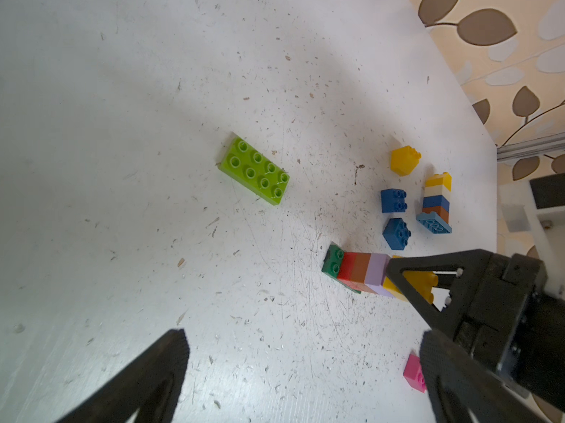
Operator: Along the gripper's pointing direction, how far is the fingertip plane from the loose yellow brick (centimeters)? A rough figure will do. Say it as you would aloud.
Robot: Twenty-nine centimetres.
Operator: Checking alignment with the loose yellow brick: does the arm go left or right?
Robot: Right.
